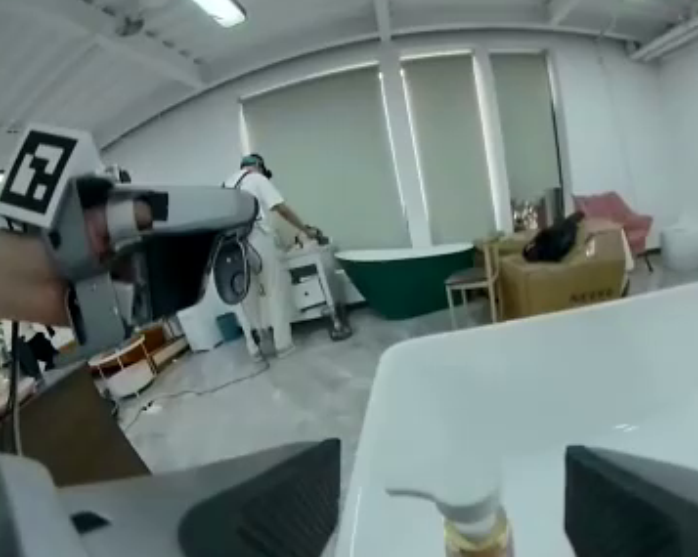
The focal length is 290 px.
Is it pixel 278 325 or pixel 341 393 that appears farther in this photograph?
pixel 278 325

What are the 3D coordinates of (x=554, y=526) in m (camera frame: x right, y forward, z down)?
(0.450, 0.452, 0.617)

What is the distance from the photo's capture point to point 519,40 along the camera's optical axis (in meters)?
2.461

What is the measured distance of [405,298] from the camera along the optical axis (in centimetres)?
269.6

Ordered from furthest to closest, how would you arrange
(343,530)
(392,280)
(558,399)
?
(392,280) → (558,399) → (343,530)

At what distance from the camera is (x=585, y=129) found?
8.162 ft

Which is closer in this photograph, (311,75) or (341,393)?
(341,393)

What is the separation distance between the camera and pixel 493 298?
1880 millimetres

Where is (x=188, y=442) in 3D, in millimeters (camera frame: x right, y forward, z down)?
(-1115, 1796, 1028)

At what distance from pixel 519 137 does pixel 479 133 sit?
0.476 metres

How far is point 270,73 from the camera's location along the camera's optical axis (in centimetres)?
309.2

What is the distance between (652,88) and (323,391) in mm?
5011

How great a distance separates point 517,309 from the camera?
1.901 meters

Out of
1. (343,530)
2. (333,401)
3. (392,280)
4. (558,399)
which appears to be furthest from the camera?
(392,280)

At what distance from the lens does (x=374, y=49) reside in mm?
2811

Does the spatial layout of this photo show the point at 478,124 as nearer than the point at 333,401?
No

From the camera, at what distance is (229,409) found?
2.083 meters

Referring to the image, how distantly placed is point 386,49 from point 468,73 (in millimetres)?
934

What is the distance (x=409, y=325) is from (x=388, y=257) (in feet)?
2.186

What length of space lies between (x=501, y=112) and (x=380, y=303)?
253.6cm

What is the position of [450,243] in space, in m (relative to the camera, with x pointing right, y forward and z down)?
(1.139, 3.221, -0.419)

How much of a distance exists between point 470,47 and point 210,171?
3.215 metres

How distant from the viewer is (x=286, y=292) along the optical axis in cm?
302.1
